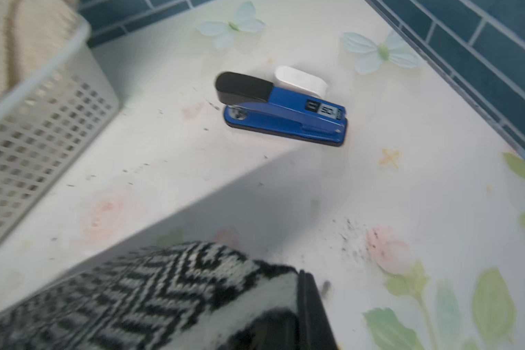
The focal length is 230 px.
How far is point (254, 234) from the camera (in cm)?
24.0
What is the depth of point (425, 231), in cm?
22.2
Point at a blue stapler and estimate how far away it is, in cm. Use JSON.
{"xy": [280, 110], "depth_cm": 25.1}
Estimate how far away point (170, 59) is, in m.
0.374
